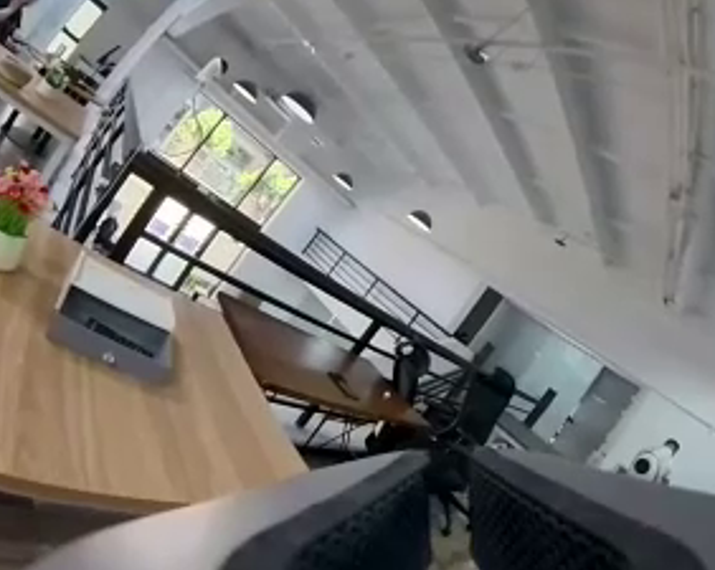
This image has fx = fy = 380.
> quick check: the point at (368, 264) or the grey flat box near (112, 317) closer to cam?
The grey flat box near (112, 317) is closer to the camera.
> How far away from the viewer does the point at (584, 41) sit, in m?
2.31 meters, roughly.
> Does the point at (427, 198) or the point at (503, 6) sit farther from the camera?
The point at (427, 198) is more distant.
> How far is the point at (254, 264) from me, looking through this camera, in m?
Around 7.91 meters.
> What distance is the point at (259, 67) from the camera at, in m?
That's 6.58 meters.
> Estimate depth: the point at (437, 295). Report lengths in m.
That's 6.28 meters.
